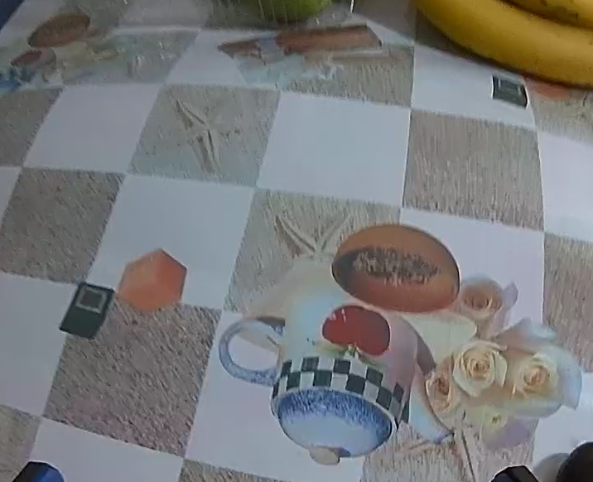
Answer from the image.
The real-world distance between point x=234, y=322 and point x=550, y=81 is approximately 227 millimetres.
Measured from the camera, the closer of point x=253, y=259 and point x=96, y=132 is point x=253, y=259.
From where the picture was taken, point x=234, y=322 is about 202 millimetres away.
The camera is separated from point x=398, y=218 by 221 millimetres.
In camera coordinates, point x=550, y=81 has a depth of 266 millimetres.
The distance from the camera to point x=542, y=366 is 185 millimetres.
